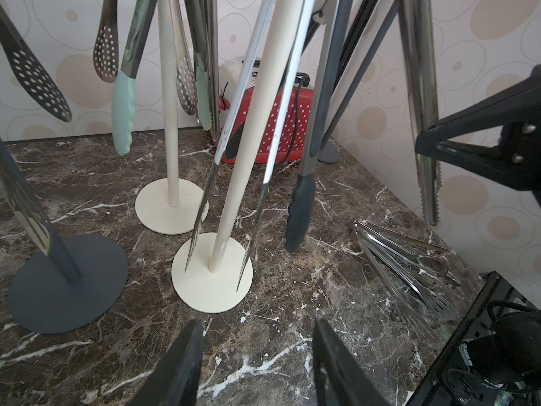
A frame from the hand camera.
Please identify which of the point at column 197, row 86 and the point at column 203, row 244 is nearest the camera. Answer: the point at column 197, row 86
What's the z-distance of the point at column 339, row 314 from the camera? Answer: approx. 420 millimeters
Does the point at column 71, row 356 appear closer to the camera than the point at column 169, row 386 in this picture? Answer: no
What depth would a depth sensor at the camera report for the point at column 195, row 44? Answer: approx. 267 millimeters
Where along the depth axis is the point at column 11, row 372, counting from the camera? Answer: approx. 241 millimeters
